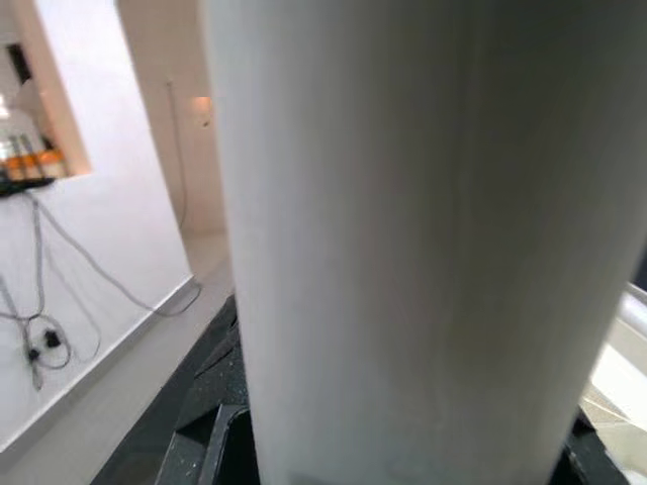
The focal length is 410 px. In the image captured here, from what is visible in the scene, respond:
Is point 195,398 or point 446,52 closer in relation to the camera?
point 446,52

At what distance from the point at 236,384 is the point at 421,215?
43 mm

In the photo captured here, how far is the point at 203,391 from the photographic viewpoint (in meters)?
0.07

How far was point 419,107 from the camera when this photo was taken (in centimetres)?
4.2

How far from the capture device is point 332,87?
44mm

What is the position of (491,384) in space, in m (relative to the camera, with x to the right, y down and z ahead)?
(0.022, 0.019, 0.053)

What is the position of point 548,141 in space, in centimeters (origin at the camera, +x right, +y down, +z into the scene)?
(2.4, -1.0, 4.3)

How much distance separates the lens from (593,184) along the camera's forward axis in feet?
0.15

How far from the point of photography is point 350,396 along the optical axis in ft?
0.18

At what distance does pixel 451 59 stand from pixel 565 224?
0.02 m

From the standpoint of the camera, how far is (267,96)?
1.85 inches

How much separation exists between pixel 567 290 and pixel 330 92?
0.121ft

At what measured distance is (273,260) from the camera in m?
0.05

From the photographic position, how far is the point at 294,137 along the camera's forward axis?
4.7 centimetres

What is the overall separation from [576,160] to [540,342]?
0.02 metres

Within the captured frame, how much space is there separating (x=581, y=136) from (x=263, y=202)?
37 millimetres

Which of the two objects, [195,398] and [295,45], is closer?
[295,45]

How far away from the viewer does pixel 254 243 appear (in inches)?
2.17

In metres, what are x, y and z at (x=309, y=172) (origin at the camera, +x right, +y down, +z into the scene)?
(-0.002, -0.008, 0.048)
